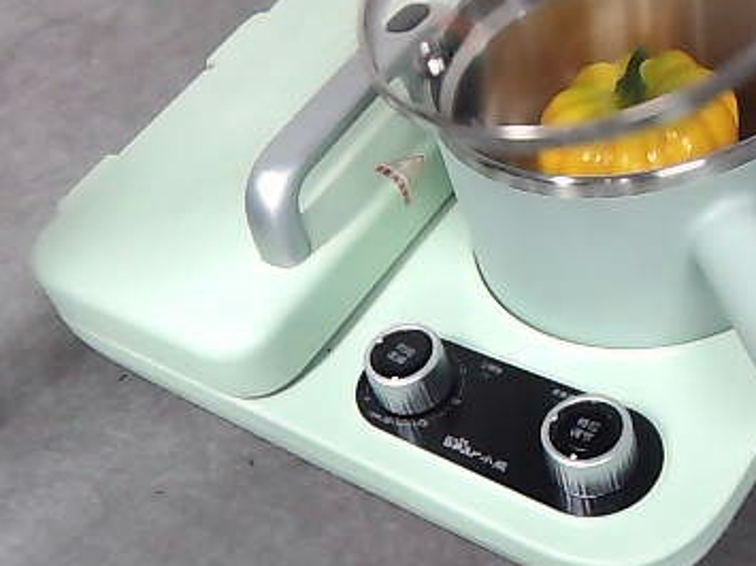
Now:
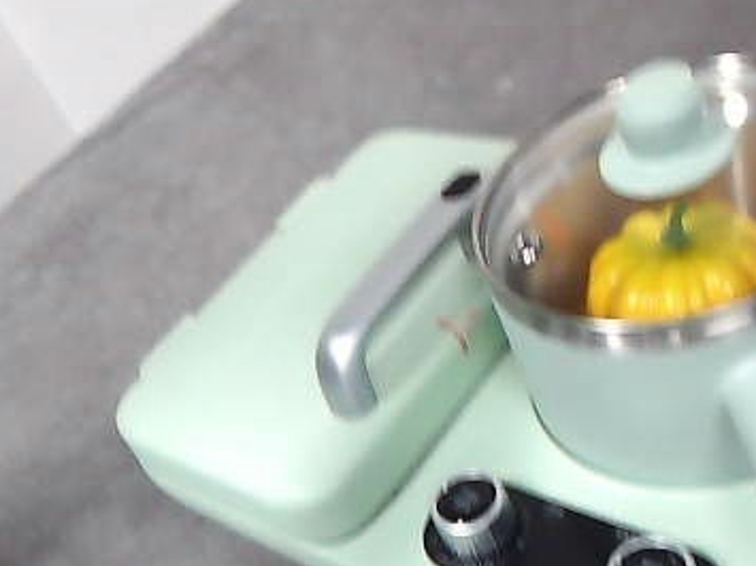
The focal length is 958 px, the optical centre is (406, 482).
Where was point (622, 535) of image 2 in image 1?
[561, 392]
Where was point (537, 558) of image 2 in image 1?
[472, 414]
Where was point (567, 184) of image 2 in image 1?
[521, 22]
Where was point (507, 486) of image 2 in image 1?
[445, 341]
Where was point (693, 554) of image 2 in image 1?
[631, 412]
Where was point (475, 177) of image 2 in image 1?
[424, 9]
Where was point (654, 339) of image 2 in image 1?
[608, 187]
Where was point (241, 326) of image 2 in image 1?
[169, 164]
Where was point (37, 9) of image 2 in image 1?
out of view
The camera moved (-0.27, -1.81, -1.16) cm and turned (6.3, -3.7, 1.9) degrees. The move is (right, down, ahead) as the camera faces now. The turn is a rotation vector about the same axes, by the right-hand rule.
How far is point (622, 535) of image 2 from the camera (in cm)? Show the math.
In image 1: (561, 392)
Lens distortion: small
Without the rotation = (561, 392) rotated by (-6.3, 3.7, -1.9) degrees = (623, 491)
Parallax in y = 491 − 535 = -44 px
Pixels from centre = 491 − 482 = 9 px
Depth = (focal length × move down − pixels from centre × move ahead) / parallax = (958 × (-1.81) − 9 × (-1.16)) / (-44) = (-1733.98 − (-10.44)) / (-44) = -1723.54 / (-44) = 39.2 cm
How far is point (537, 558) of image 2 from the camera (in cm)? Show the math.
In image 1: (472, 414)
Lens distortion: small
Without the rotation = (472, 414) rotated by (-6.3, 3.7, -1.9) degrees = (534, 516)
Parallax in y = 516 − 558 = -42 px
Pixels from centre = 516 − 482 = 34 px
Depth = (focal length × move down − pixels from centre × move ahead) / parallax = (958 × (-1.81) − 34 × (-1.16)) / (-42) = (-1733.98 − (-39.44)) / (-42) = -1694.54 / (-42) = 40.3 cm
